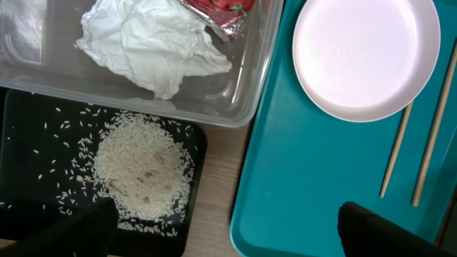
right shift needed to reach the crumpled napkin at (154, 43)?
nope

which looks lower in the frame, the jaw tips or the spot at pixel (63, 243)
the spot at pixel (63, 243)

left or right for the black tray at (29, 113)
left

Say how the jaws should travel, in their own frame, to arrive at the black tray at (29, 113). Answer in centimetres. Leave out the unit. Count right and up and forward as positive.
(-25.4, -3.9, 20.0)

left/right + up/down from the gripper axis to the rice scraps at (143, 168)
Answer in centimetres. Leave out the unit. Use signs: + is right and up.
(-11.5, -11.0)

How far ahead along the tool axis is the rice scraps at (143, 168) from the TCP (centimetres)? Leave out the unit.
18.4

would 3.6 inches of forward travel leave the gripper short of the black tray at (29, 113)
yep

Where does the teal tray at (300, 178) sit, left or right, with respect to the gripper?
right

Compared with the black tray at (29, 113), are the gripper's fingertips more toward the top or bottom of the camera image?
bottom

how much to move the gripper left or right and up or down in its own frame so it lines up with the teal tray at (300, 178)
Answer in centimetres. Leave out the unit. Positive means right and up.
(10.0, -13.4)

